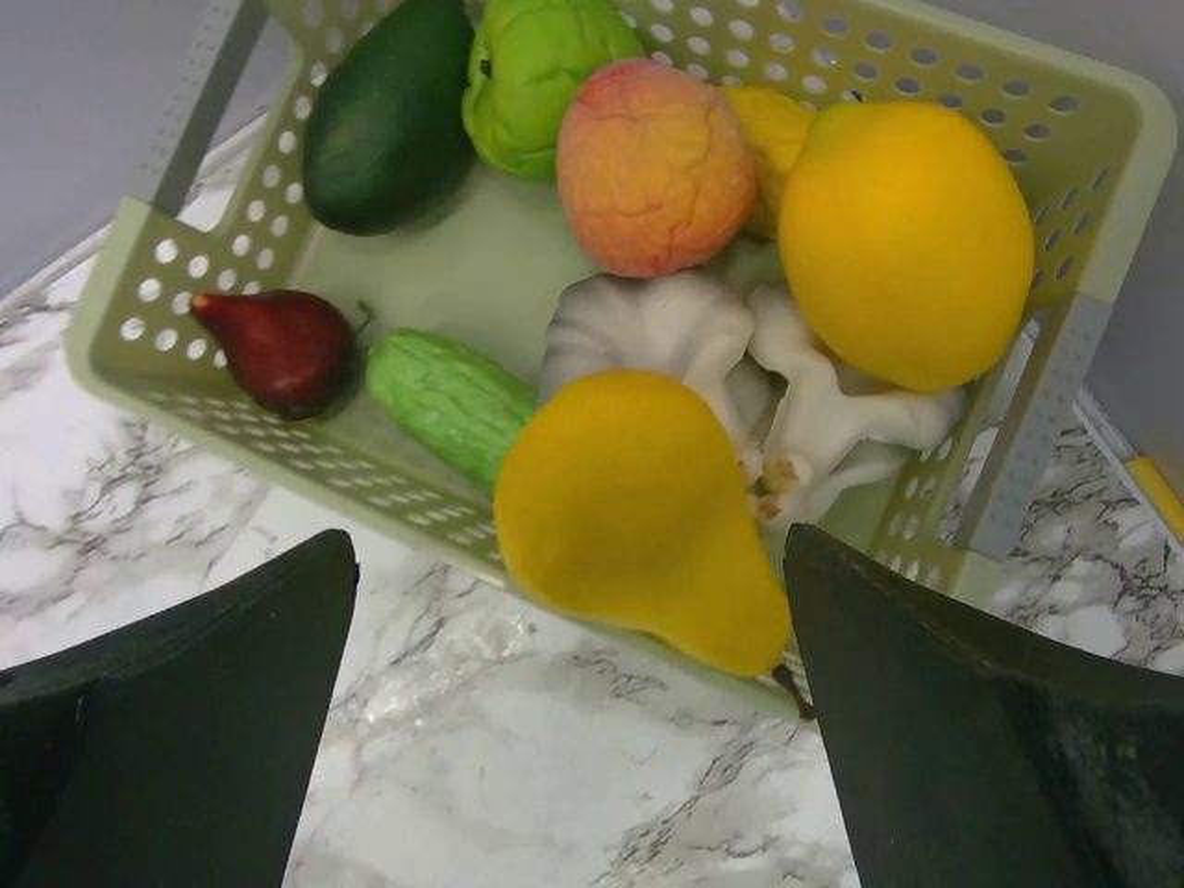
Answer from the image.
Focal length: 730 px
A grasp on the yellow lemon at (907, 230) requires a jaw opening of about 6.7 centimetres.
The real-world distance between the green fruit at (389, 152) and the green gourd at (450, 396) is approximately 9.4 centimetres.
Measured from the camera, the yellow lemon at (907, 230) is 18.9 centimetres away.
